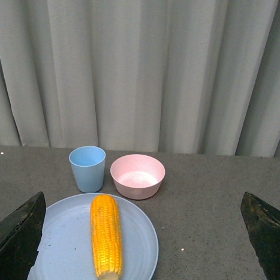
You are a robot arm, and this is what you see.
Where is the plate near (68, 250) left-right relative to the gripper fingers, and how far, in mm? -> Left by 95 millimetres.
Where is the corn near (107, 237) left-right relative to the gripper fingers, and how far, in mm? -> Left by 27 millimetres.
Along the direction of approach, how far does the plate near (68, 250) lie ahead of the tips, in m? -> Roughly 0.184 metres.
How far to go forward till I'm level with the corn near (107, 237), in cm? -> Roughly 17.5 centimetres.
